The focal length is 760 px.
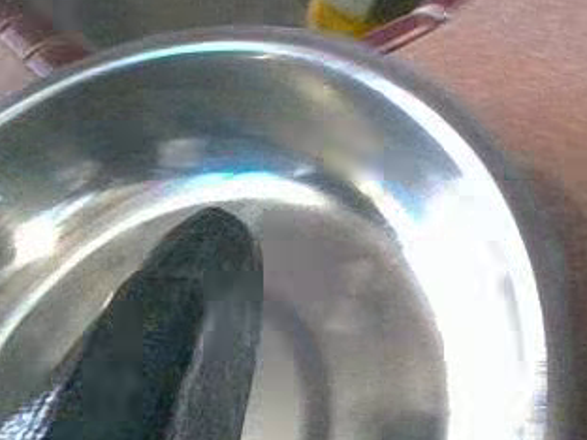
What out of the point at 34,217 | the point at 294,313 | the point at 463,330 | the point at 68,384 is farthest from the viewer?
the point at 34,217

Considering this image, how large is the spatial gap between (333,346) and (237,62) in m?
0.059

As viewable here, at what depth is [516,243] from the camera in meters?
0.111

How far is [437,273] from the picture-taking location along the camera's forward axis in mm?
135

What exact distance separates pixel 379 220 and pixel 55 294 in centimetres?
7.8

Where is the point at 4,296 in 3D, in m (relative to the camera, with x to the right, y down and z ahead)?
(-0.063, 0.017, 0.175)

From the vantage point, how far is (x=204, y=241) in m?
0.090

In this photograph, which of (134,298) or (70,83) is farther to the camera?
(70,83)

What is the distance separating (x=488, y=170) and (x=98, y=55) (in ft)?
0.295

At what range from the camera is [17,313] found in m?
0.175

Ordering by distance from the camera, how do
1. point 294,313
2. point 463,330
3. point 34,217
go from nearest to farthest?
point 463,330
point 294,313
point 34,217

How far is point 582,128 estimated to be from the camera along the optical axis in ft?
0.506

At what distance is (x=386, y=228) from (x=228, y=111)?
0.140 feet

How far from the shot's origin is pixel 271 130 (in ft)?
0.513

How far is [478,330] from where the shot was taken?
0.128 m

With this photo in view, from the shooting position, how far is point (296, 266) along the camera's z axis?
15.5cm

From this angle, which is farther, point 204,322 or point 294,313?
point 294,313

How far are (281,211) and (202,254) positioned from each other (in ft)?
0.246

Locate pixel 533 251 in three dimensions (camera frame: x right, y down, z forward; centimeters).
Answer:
(3.6, 0.5, 10.9)

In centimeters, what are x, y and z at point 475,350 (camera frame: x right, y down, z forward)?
(3.2, 2.3, 12.9)

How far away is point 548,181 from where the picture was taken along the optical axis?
15.1 centimetres

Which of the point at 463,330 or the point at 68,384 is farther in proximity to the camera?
the point at 463,330

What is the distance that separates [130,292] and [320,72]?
2.89 inches
